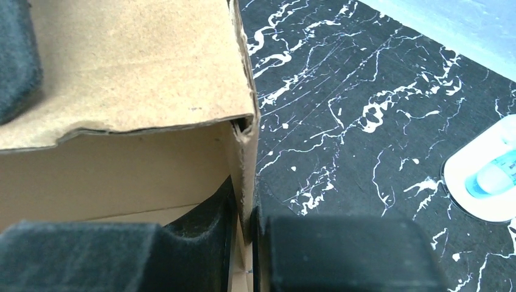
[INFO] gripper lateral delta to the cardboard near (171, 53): left: 1.8 cm
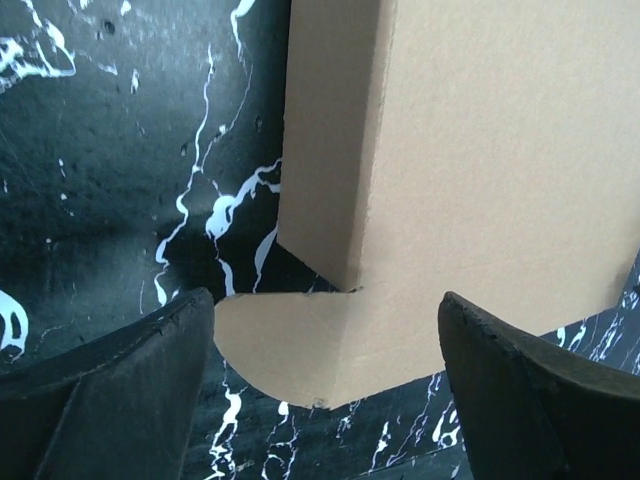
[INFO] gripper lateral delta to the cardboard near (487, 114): right: 6.5 cm
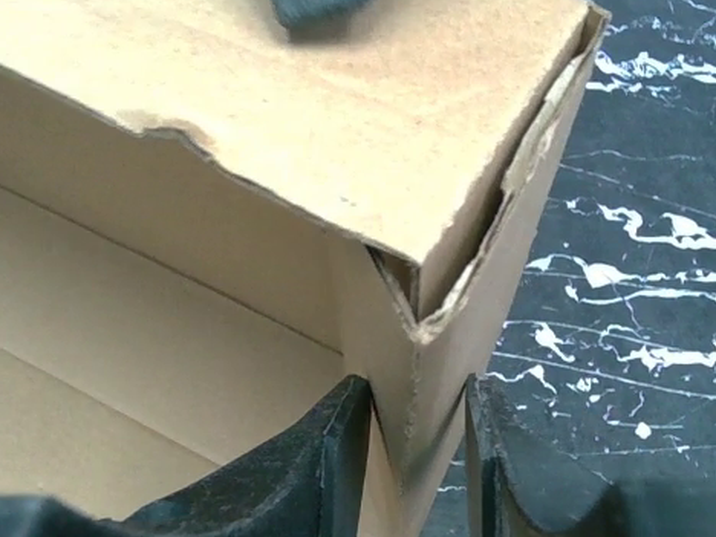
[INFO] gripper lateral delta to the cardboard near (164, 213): left: 9.1 cm
